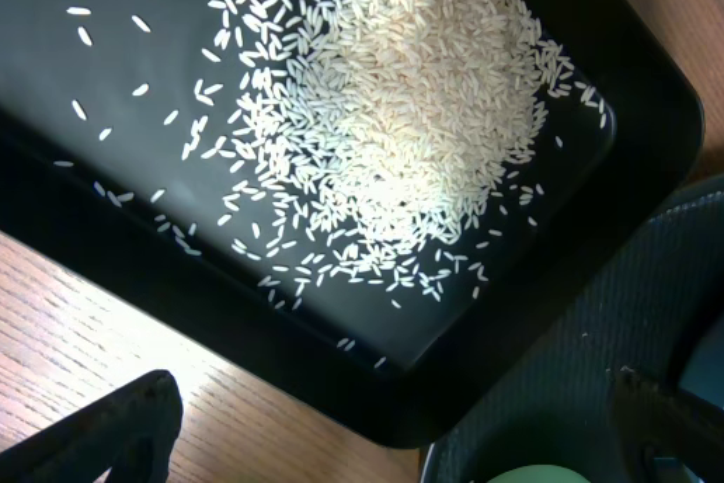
Where does the black tray at x=20, y=63 sit laterally compared with the fingertips in centimeters? Format: JSON Positive means left.
Answer:
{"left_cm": 13.1}
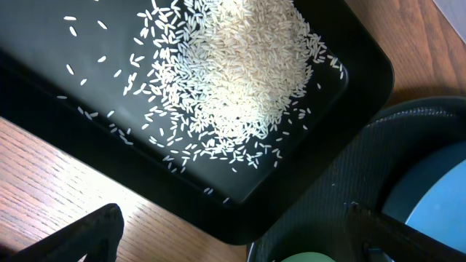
Where does the black tray at x=39, y=46 sit laterally compared with the fingertips in centimeters? Format: JSON Use signs: + is left.
Answer:
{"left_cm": 13.1}
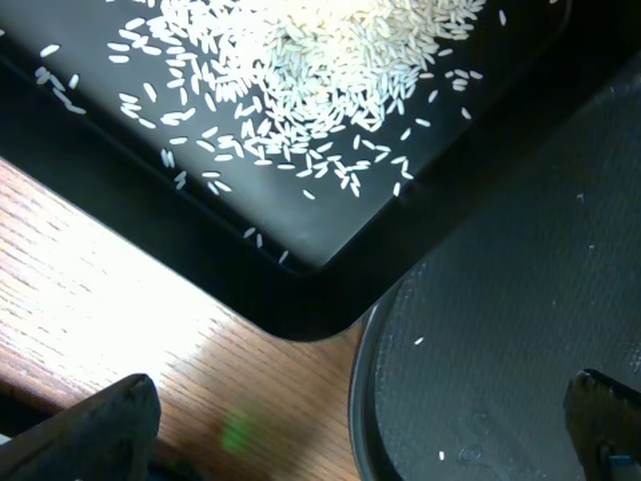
Where does the black tray at x=355, y=239 sit laterally compared with the fingertips in centimeters? Format: JSON Count left as positive.
Answer:
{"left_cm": 0.3}
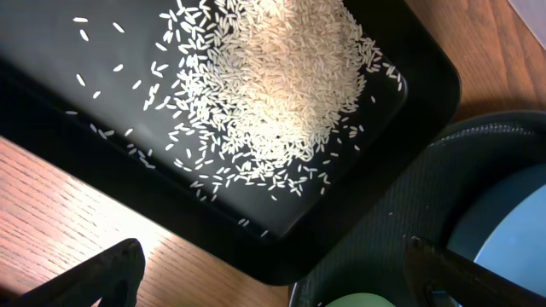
Where does the black tray at x=44, y=55 sit laterally compared with the fingertips in centimeters? Format: JSON Positive means left.
Answer:
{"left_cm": 13.2}
